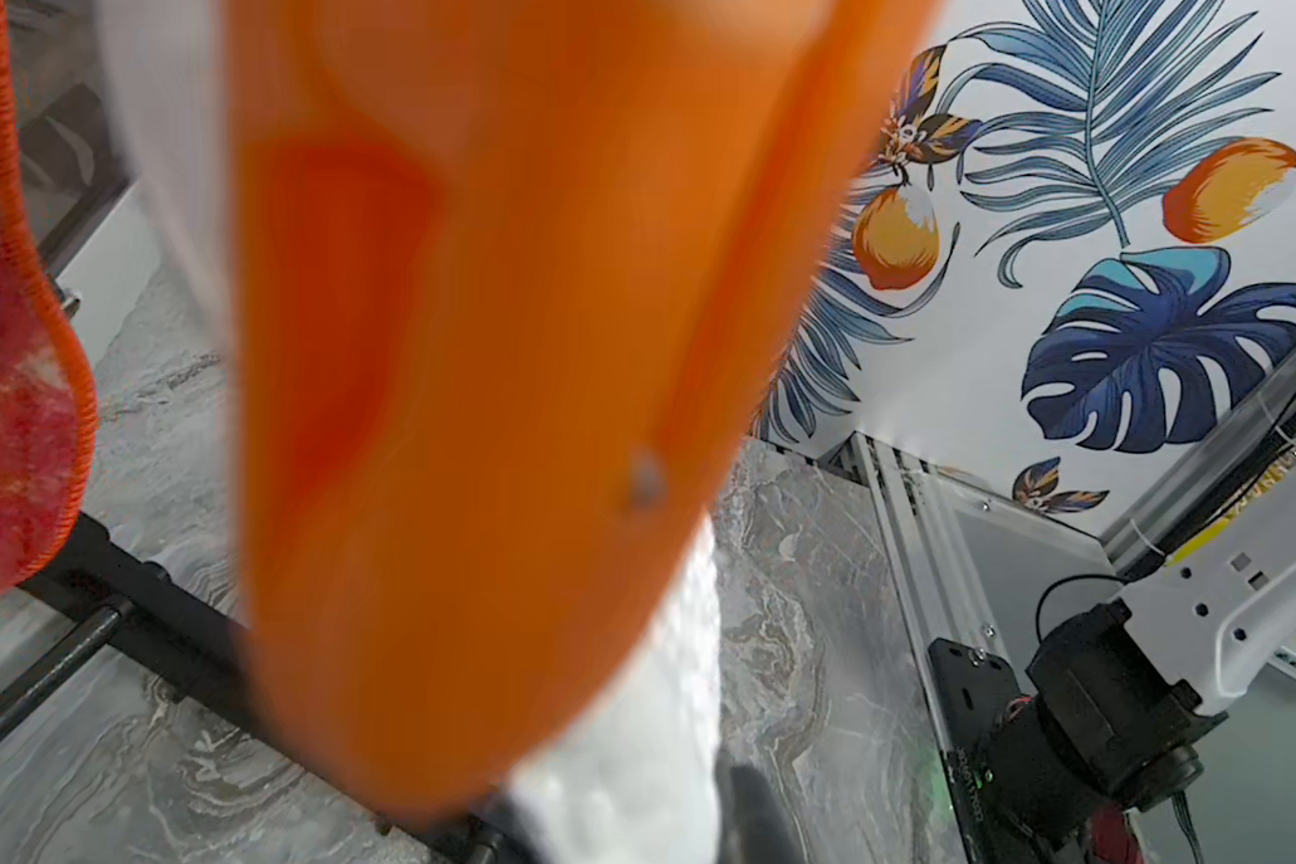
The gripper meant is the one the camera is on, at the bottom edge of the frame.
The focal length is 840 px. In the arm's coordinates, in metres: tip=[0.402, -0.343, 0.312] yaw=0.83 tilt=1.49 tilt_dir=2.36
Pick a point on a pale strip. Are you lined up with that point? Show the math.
Pale strip: pixel (650, 853)
Spot straight below the gripper: below the image
Error right in the image ≈ -0.012 m
Error up in the image ≈ -0.015 m (measured in the arm's xy plane; from this camera angle, the point appears above the landing spot)
Image right, in the arm's axes = (cos(yaw), sin(yaw)) = (cos(0.83), sin(0.83)) = (0.675, 0.738)
Image up, in the arm's axes = (-sin(yaw), cos(yaw)) = (-0.738, 0.675)
Move = error right × image right + error up × image up = -0.012 × (0.675, 0.738) + (-0.015) × (-0.738, 0.675) = (0.003, -0.019) m
Target = tip + move = (0.402, -0.343) + (0.003, -0.019) = (0.405, -0.362) m
Distance to move = √(0.003² + (-0.019)²) = 0.019 m
Lined up (within 0.02 m)? 0.019 < 0.02, so yes
